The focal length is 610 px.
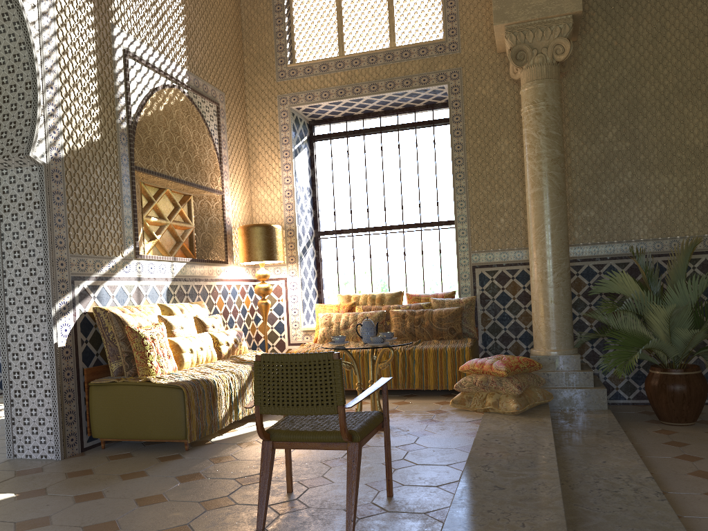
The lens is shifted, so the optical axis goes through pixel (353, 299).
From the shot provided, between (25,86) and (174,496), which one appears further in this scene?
(25,86)

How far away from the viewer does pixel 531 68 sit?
8925mm

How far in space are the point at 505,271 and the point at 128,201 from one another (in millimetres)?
5804

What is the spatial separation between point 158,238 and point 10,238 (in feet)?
7.87

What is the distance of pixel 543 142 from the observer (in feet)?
29.1

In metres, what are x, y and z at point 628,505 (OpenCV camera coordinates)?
(2.14, 1.61, 4.79)

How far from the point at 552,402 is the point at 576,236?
9.05ft

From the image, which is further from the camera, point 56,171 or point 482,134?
point 482,134

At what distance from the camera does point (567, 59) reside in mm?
9299

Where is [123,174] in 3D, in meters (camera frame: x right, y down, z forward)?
(-2.89, -1.57, 7.66)

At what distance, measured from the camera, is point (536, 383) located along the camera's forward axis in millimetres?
7978

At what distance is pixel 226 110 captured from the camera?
10.4 meters

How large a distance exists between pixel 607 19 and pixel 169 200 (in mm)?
7262

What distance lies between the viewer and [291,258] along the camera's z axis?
10996 millimetres

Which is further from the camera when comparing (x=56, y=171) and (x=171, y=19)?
(x=171, y=19)

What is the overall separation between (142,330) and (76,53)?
3244 millimetres

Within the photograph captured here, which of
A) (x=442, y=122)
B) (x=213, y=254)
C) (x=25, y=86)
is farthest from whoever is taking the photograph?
(x=442, y=122)

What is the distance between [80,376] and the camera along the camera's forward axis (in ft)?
22.2

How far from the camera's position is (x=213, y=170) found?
9.86 meters

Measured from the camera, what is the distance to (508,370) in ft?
24.9

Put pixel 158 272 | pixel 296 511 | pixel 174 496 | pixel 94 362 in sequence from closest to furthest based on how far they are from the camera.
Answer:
pixel 296 511 < pixel 174 496 < pixel 94 362 < pixel 158 272

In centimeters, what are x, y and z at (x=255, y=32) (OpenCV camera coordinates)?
(-178, -483, 1109)

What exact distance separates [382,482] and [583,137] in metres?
6.92
